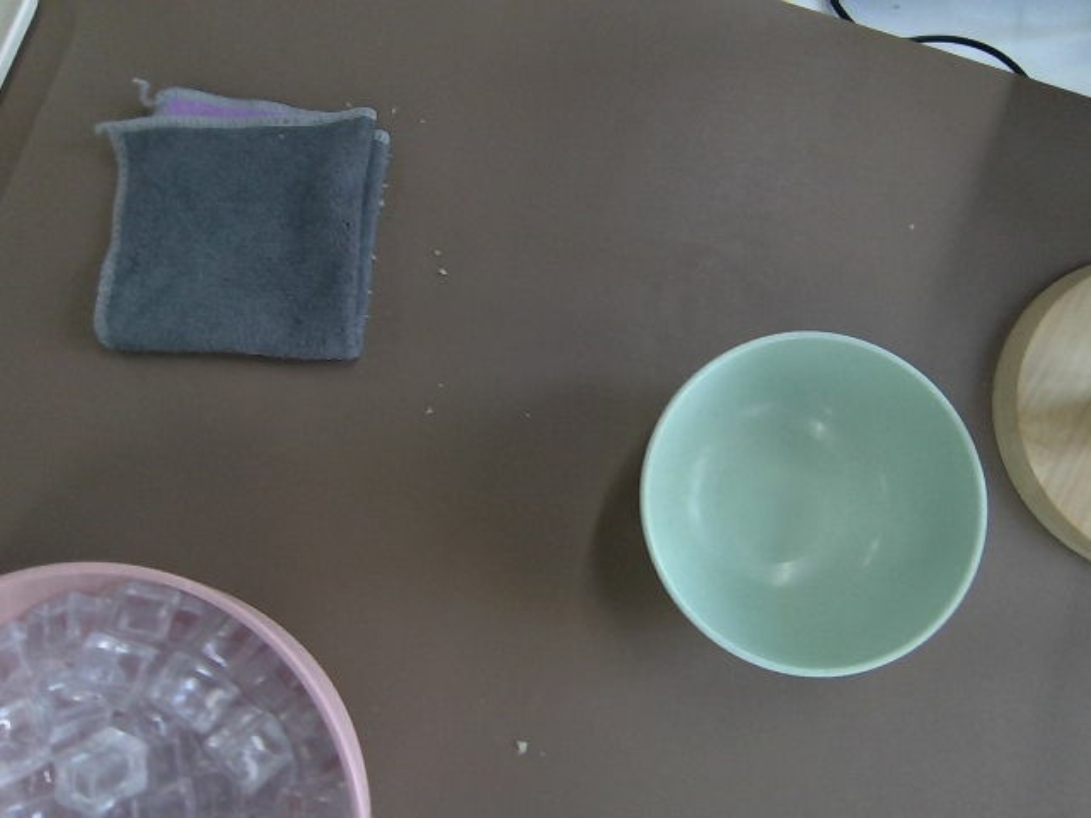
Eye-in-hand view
Set the gripper width for the green bowl seen at x=812, y=484: how wide is it (centimeters)? Answer: ~13.4 cm.
What's the distance from my viewpoint to the green bowl seen at x=812, y=484 (centimeters)? Answer: ~35.6 cm.
